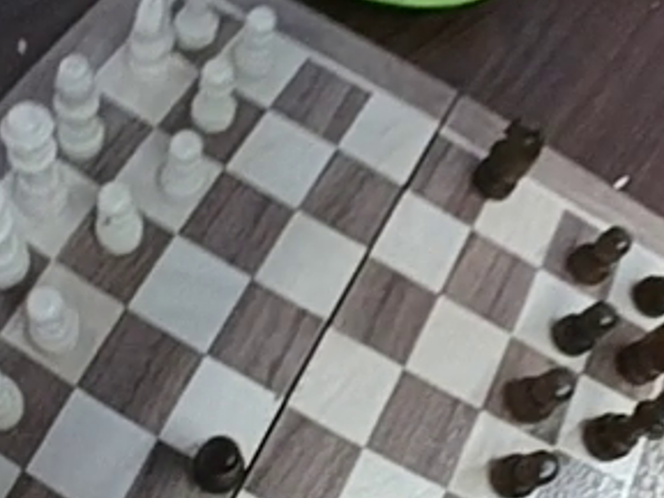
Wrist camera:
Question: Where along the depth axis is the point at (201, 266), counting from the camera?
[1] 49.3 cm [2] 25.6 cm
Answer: [2] 25.6 cm

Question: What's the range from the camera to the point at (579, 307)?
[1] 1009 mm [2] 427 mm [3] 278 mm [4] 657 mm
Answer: [3] 278 mm

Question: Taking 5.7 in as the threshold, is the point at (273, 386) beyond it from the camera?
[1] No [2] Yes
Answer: [2] Yes

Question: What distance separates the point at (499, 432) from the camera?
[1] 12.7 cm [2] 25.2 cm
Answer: [2] 25.2 cm

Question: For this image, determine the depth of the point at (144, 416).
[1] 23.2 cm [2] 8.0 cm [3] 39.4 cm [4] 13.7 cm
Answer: [1] 23.2 cm

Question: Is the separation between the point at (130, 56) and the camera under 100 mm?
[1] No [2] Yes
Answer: [1] No

